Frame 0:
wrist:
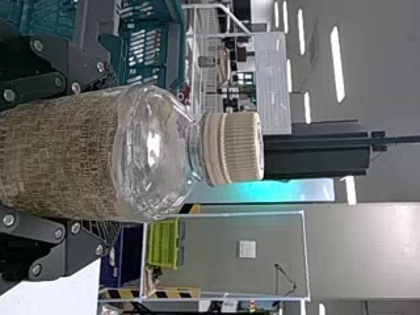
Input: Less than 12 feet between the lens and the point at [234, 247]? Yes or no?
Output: Yes
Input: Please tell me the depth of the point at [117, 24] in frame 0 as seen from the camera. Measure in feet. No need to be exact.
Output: 1
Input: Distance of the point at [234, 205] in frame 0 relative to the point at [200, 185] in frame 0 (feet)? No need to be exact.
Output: 1
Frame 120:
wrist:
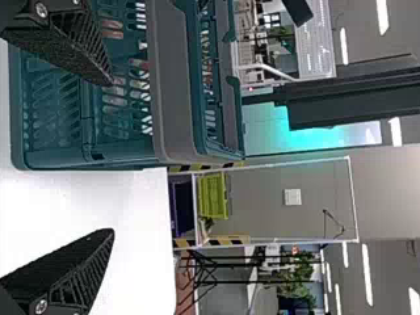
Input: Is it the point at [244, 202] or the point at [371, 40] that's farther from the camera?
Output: point at [371, 40]
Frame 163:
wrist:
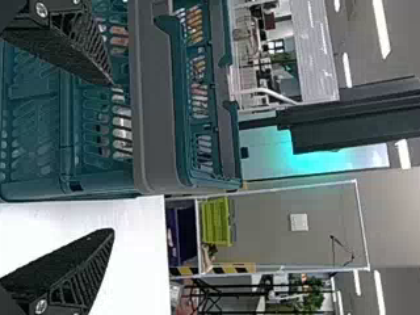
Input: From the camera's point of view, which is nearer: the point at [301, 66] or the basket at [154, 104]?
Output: basket at [154, 104]
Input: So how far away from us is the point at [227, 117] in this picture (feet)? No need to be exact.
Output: 2
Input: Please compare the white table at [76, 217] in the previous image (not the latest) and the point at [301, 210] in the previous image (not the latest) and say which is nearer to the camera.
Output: white table at [76, 217] in the previous image (not the latest)
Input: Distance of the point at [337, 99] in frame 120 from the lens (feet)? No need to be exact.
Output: 5
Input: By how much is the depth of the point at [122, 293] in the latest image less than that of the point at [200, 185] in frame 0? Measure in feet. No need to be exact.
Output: 6
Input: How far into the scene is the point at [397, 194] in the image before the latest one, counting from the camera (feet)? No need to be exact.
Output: 7
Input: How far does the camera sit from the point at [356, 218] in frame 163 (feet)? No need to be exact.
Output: 7
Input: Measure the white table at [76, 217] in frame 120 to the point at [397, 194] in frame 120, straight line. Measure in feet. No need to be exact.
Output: 7
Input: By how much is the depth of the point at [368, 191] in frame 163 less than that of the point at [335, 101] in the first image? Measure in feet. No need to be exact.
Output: 9
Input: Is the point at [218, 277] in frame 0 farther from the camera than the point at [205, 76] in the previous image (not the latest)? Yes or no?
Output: Yes
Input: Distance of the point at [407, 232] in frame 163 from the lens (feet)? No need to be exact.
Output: 6
